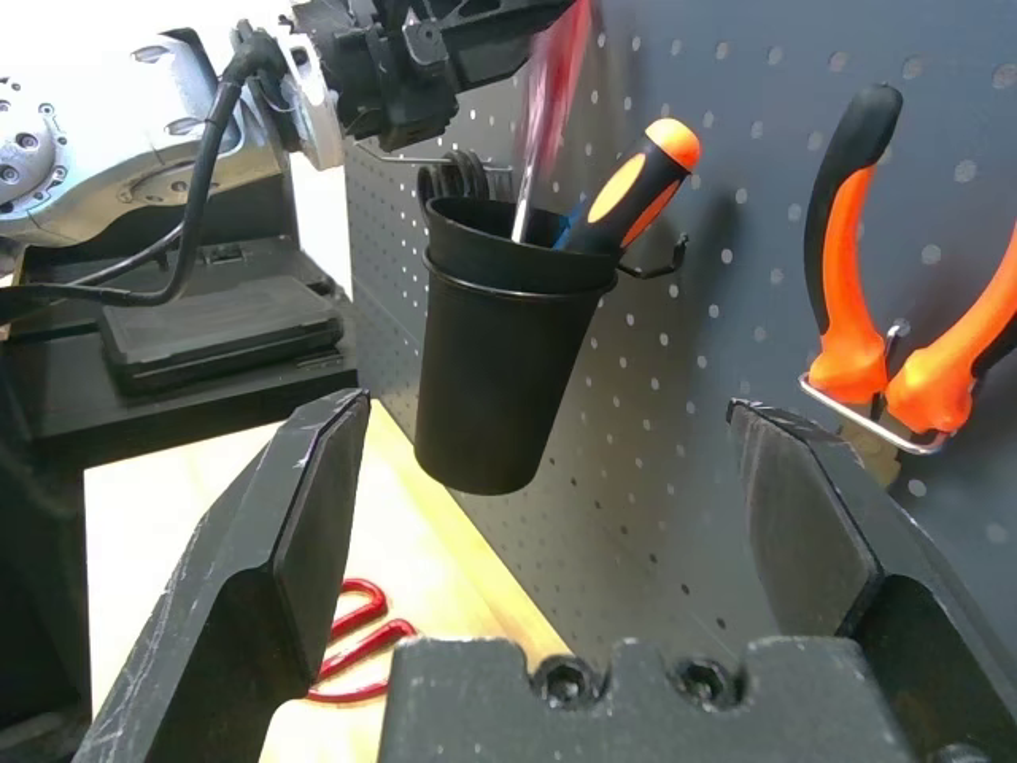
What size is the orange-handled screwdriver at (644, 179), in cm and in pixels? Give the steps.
Physical size ≈ 5.5 cm
Opposite edges: (592, 252), (685, 125)
Size in the image = √((685 - 592)² + (252 - 125)²) = 157 px
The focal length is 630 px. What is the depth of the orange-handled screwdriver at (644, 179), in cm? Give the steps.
Distance from the camera = focal length · physical size / size in the image = 630 · 5.5 / 157 = 22.1 cm
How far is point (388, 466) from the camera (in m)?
0.620
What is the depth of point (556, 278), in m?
0.234
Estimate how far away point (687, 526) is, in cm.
31.2
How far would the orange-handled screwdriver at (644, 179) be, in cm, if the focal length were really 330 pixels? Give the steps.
Distance from the camera = focal length · physical size / size in the image = 330 · 5.5 / 157 = 11.6 cm
